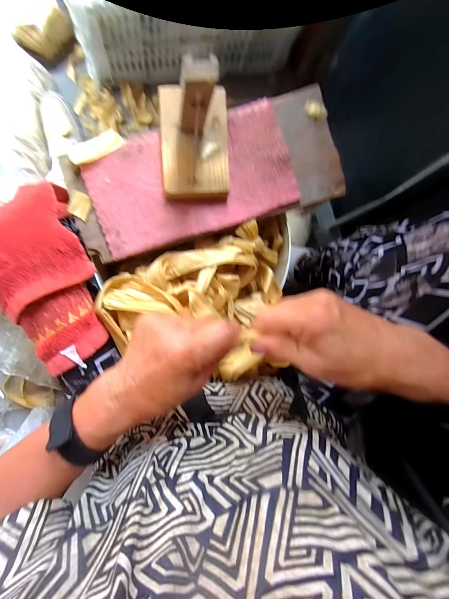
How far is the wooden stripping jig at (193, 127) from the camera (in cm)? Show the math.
Edges: (190, 52), (197, 200)
Real size: about 17.6 cm
Size in the image = sqrt((197 - 190)^2 + (200 - 52)^2) = 148 px
Focal length: about 270 px
Depth = focal length * real size / size in the image = 270 * 17.6 / 148 = 32.1 cm
